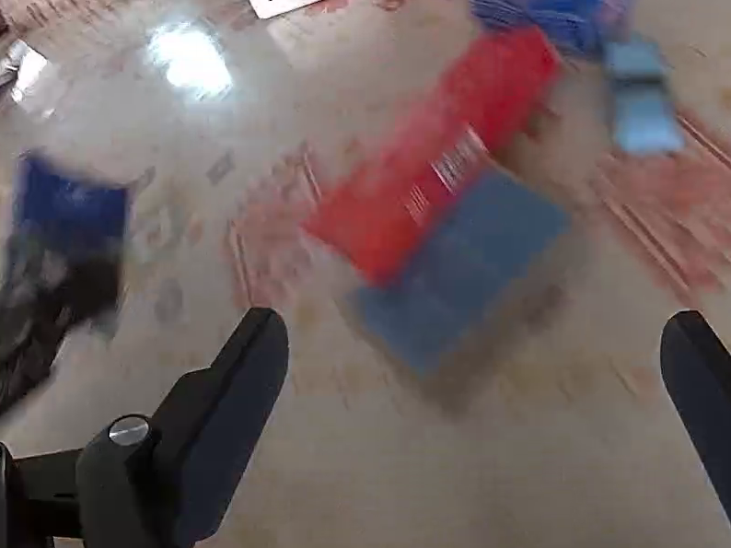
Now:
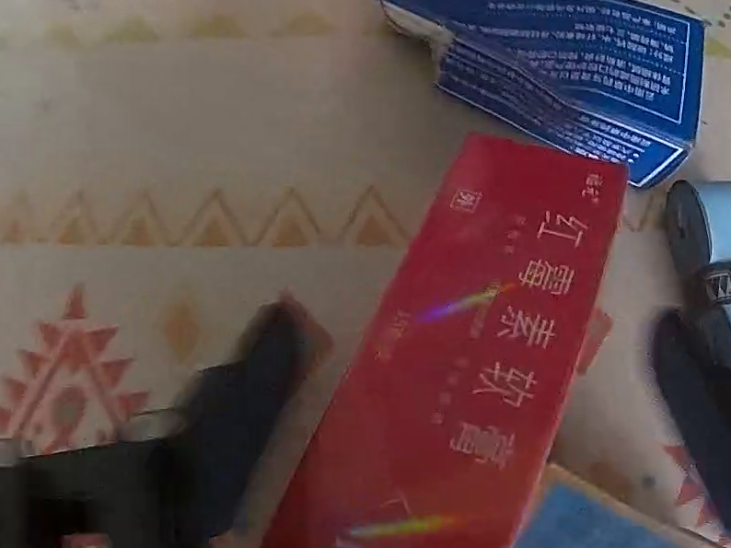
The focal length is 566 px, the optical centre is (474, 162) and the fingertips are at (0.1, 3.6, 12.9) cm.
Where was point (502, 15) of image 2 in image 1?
out of view
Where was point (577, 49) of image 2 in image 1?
out of view
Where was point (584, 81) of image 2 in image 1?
[540, 2]
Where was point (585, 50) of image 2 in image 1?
out of view
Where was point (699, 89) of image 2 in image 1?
out of view
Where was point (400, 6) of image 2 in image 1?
out of view
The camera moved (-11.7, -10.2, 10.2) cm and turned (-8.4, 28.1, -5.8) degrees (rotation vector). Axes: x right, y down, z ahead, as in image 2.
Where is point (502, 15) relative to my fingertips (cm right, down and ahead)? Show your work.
Match in image 1: out of view, so can't triangulate
Depth by eye ≈ 15.6 cm
Right of the camera ≈ 0.8 cm
Down from the camera ≈ -4.2 cm
From the fingertips = (right, down, depth) - fingertips = (0.8, -4.2, 15.6) - (0.1, 3.6, 12.9) = (0.7, -7.8, 2.7) cm
Is that point where the fingertips would close? no
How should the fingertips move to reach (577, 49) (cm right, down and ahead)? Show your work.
Match in image 1: out of view, so can't triangulate
Depth by eye ≈ 14.8 cm
Right of the camera = (x - centre x) · depth / focal length = (577 - 474) · 14.8 / 566 = 2.7 cm
Down from the camera = (y - centre y) · depth / focal length = (49 - 162) · 14.8 / 566 = -3.0 cm
From the fingertips = (right, down, depth) - fingertips = (2.7, -3.0, 14.8) - (0.1, 3.6, 12.9) = (2.6, -6.6, 1.9) cm
Is that point where the fingertips would close? no
